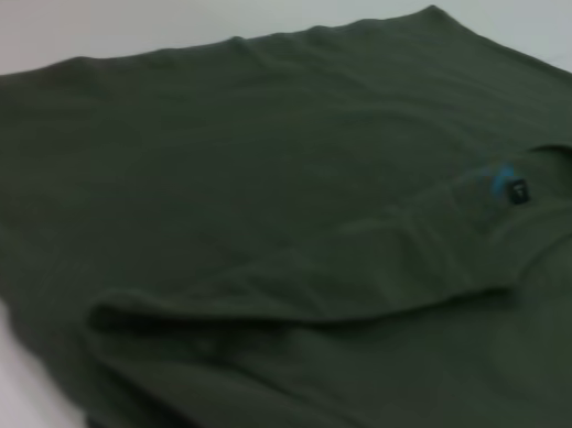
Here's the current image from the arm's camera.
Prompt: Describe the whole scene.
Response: A dark green garment is spread out on a pale, whitish surface, with part of it folded over on itself. A small dark label with a bit of blue beside it shows near the right side. The picture is rather blurry.

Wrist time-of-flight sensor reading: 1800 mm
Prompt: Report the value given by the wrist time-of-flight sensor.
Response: The wrist time-of-flight sensor reads 1800 mm.

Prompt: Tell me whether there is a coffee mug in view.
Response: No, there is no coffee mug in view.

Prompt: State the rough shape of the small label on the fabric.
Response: The small label is roughly rectangular.

Prompt: Guess how far the shirt at pixel (281, 185) is from the lens. Answer in cm.
Response: 38.8

Prompt: Quick one: depth of the surface at (454, 85)? Answer in cm.
Response: 54.8

